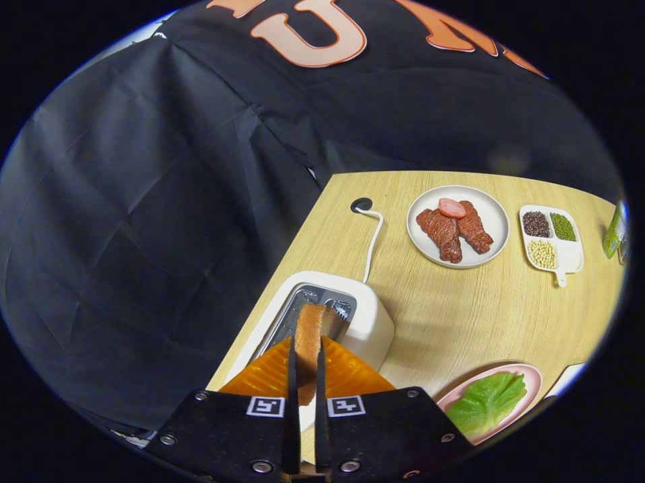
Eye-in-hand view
Which object has the greater depth, the grommet @ <361, 204> or the white toaster @ <347, 315>? The grommet.
Which object has the greater depth, the worktop @ <463, 315> or the round white plate @ <493, 221>? The round white plate.
Which object has the greater depth, the spot at <181, 154> or the spot at <487, 216>? The spot at <181, 154>.
Which object has the greater depth, the spot at <407, 156> or the spot at <471, 166>? The spot at <407, 156>.
